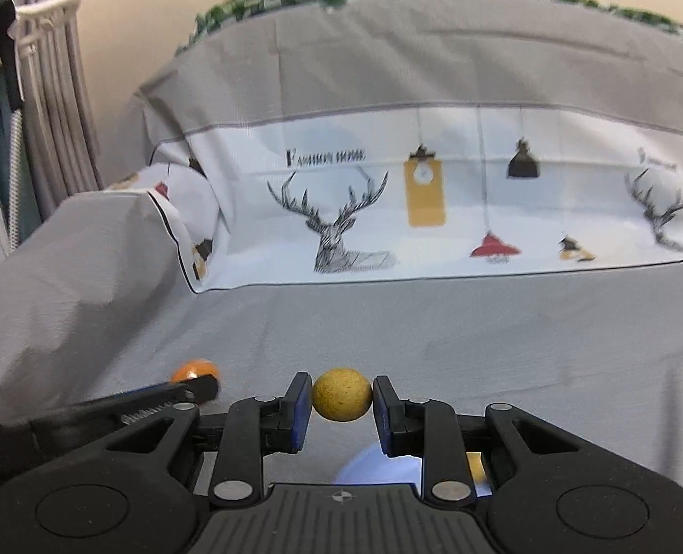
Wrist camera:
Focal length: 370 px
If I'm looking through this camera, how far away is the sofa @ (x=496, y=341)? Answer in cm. The sofa @ (x=496, y=341) sits about 37.8 cm away.
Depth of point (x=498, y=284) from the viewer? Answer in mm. 469 mm or so.
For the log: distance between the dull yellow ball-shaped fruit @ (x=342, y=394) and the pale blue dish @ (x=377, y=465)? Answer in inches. Looks like 6.3 in.
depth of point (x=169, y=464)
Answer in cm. Somewhere near 6.1 cm.
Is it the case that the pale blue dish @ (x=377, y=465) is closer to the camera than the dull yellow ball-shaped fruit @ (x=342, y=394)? No
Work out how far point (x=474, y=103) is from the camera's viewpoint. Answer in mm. Depth: 519 mm.
